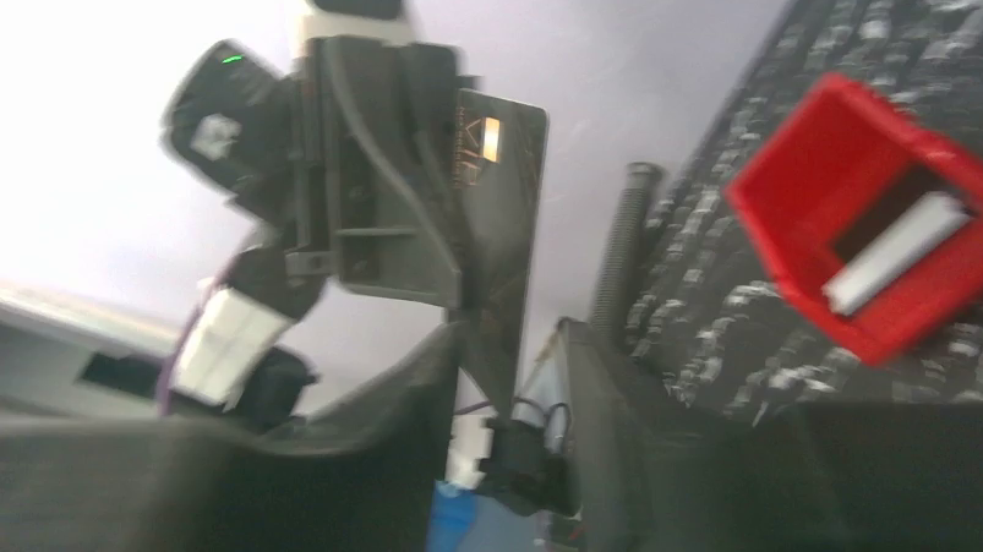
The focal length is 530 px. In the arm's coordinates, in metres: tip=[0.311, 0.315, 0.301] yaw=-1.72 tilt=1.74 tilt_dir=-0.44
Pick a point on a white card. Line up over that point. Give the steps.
White card: pixel (895, 252)
Spot straight below the gripper: (513, 331)
Offset right in the picture ~ 0.059 m
Offset up in the picture ~ 0.146 m
Picture right, in the arm's axes = (cos(yaw), sin(yaw)) = (cos(-1.72), sin(-1.72)) = (-0.149, -0.989)
Picture up, in the arm's axes = (-sin(yaw), cos(yaw)) = (0.989, -0.149)
Move = offset right * picture right + offset up * picture up = 0.059 * (-0.149, -0.989) + 0.146 * (0.989, -0.149) = (0.136, -0.080) m
Goal = tip + move = (0.311, 0.315) + (0.136, -0.080) = (0.447, 0.235) m
Length of the move = sqrt(0.136**2 + (-0.080)**2) = 0.158 m
Lined up before moving (within 0.02 m)? 0.158 >= 0.02, so no
